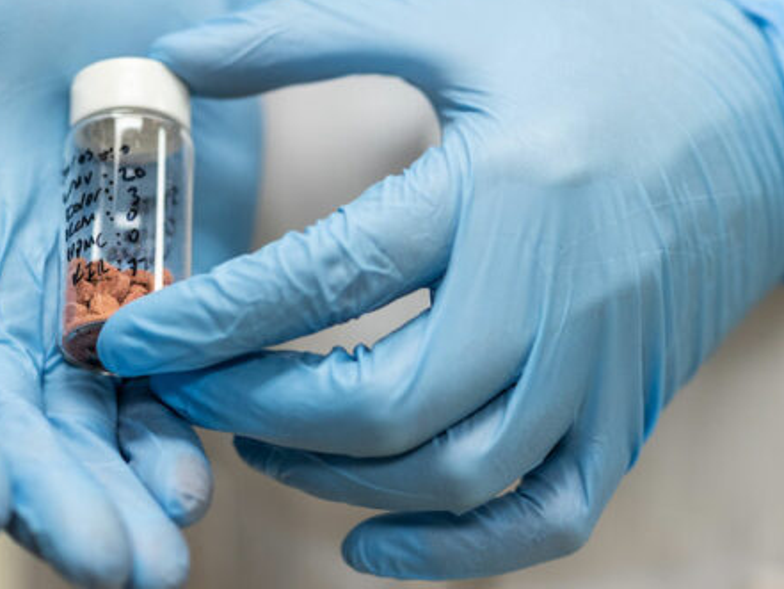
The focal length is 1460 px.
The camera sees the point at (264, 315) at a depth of 27.8 cm.
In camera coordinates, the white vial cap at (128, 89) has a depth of 29.6 cm.
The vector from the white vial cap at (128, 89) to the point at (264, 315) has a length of 5.6 cm.
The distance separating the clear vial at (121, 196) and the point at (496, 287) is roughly 7.7 cm.
